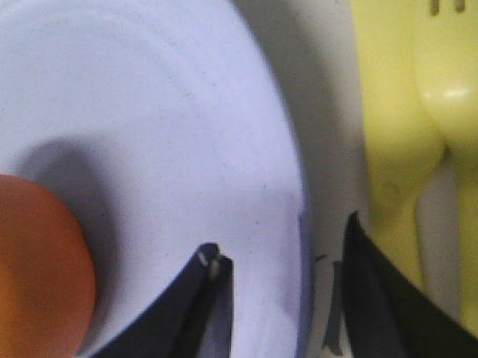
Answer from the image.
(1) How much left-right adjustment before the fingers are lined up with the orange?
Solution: 2.8 in left
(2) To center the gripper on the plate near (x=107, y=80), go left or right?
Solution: Left
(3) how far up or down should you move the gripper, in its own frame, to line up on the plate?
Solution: 1.0 in up
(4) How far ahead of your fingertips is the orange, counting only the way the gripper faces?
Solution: Around 0.8 in
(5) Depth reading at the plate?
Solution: Around 7.1 in
